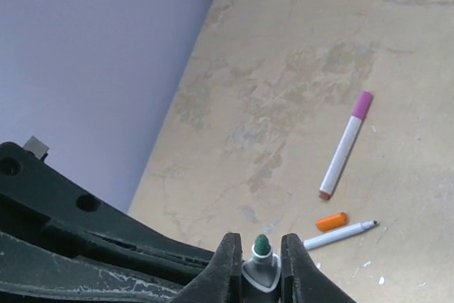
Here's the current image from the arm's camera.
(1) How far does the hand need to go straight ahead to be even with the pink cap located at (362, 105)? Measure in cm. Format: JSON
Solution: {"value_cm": 27.8}
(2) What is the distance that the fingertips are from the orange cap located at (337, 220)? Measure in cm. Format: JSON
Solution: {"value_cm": 28.5}
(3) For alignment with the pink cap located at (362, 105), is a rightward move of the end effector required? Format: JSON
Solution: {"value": true}
